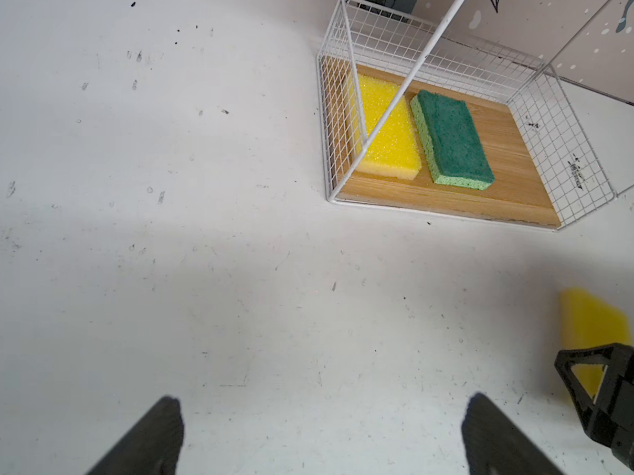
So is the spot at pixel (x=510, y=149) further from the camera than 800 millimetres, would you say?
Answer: no
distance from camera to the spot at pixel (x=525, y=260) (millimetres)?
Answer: 394 millimetres
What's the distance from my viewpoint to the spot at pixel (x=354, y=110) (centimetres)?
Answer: 34.7 centimetres
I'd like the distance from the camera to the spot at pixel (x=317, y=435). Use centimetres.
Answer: 25.6 centimetres
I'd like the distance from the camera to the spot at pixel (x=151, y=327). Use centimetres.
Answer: 24.9 centimetres
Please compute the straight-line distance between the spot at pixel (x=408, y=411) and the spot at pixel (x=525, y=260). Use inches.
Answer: 8.6 inches
